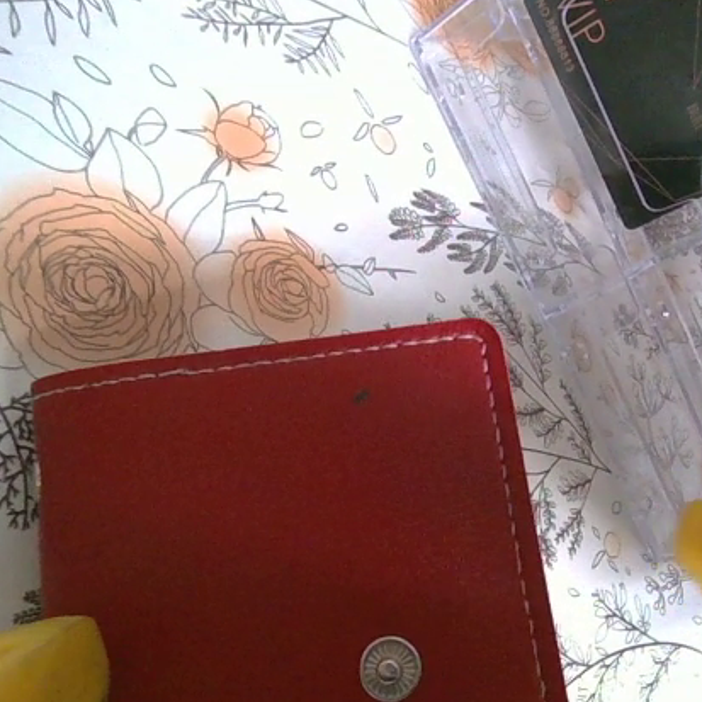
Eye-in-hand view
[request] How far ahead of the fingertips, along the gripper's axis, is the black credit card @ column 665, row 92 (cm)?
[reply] About 16.1cm along the axis.
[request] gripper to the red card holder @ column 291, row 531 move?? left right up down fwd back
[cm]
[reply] 2.1cm to the left, 1.2cm up and 1.0cm forward, gripper frame.
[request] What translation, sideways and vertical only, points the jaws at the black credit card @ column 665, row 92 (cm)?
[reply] Approximately 7.5cm to the right and 6.9cm up.
